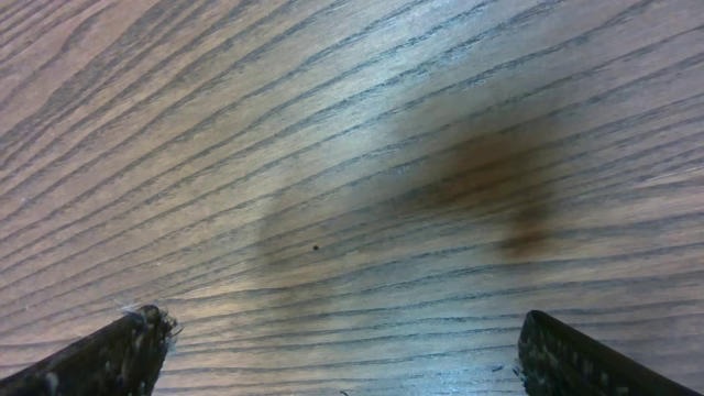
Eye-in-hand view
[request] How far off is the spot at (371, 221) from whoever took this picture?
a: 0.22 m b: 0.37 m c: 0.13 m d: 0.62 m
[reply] c
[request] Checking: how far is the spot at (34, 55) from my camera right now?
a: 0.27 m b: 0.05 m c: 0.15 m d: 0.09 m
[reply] c
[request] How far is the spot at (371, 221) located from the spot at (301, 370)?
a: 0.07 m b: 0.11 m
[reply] a
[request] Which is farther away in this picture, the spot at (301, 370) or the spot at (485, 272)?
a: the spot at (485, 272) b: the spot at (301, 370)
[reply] b
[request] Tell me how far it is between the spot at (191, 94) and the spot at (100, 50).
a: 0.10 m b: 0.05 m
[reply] b
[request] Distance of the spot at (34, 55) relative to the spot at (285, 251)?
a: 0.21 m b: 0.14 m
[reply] b
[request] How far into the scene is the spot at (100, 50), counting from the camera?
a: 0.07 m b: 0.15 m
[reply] b
